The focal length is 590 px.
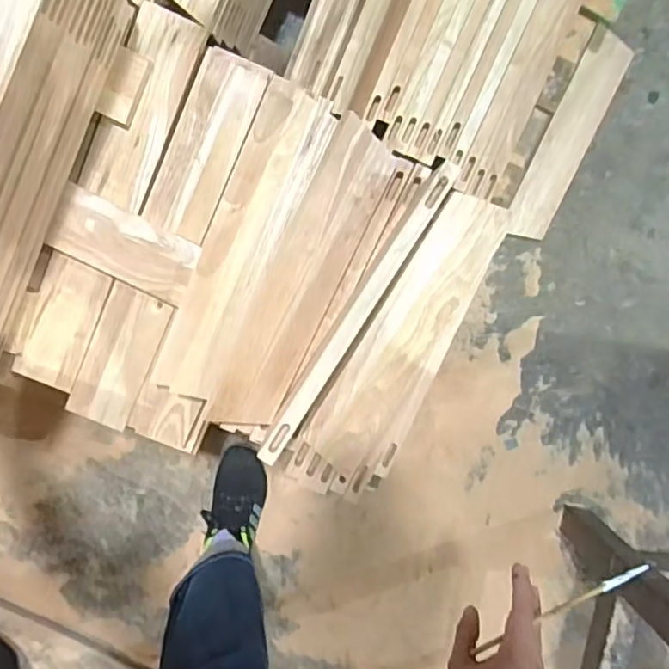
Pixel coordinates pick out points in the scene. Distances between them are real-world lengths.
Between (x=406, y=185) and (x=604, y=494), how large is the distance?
0.78 m

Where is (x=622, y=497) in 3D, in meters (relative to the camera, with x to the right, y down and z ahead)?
(0.554, 0.314, 1.133)

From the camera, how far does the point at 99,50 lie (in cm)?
62.7

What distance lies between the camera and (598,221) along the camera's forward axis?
3.499 feet

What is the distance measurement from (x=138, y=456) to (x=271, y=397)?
500mm

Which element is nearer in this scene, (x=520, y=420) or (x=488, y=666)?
(x=488, y=666)

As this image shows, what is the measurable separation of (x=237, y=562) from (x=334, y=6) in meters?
0.85

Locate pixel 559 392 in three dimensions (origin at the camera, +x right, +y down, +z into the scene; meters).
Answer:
(0.421, 0.109, 1.100)

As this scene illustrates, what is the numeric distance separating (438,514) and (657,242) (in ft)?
2.12

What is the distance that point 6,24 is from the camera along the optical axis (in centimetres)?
48.3

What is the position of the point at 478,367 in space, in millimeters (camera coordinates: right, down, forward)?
(264, 61, 1077)

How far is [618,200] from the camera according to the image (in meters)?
1.07

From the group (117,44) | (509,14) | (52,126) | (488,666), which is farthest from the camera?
(509,14)

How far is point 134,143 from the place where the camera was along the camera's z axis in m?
0.71

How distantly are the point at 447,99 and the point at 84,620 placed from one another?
44.07 inches

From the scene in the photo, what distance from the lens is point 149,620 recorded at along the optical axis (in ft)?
3.68

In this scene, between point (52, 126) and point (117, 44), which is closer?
point (52, 126)

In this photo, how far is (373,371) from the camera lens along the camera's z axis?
693 mm

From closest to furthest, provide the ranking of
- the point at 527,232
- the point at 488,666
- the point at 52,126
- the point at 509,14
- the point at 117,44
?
1. the point at 488,666
2. the point at 52,126
3. the point at 117,44
4. the point at 509,14
5. the point at 527,232

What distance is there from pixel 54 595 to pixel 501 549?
85.1cm

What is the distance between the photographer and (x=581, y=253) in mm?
1076

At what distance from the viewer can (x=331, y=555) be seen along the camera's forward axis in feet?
3.65

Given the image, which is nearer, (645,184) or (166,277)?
(166,277)
